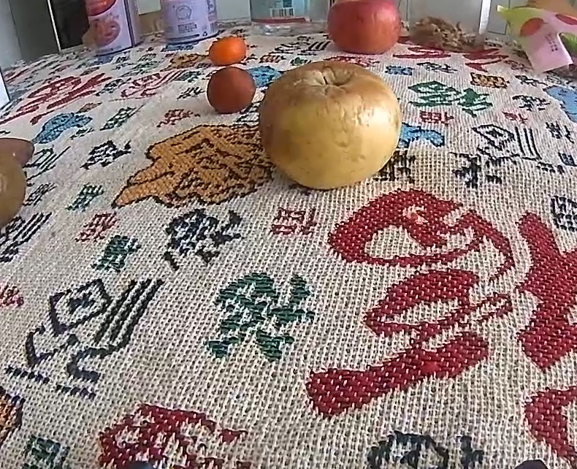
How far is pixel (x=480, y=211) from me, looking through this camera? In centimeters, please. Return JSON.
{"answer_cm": 19.4}
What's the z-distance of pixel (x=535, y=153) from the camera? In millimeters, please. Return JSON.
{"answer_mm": 242}
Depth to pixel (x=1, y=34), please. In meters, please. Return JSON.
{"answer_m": 3.460}
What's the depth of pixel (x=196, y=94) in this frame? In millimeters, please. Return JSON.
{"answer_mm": 341}
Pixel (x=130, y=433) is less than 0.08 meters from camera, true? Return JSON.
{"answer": false}
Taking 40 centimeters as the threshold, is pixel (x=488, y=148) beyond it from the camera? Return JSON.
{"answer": false}
